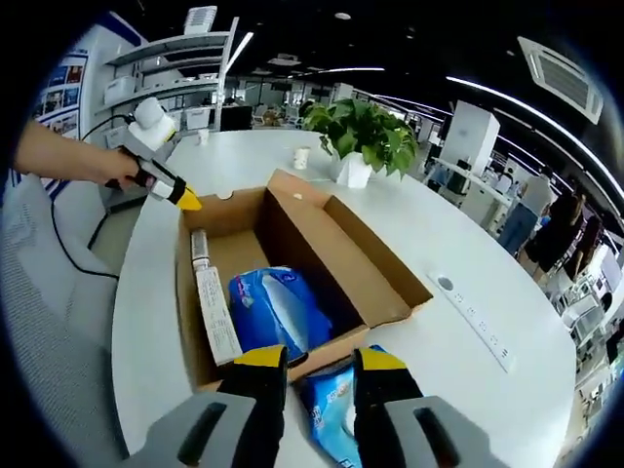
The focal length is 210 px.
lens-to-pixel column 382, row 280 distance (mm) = 314
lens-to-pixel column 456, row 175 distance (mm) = 3106
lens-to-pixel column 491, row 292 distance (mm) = 386
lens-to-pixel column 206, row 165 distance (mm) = 635
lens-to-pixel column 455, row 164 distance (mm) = 3881
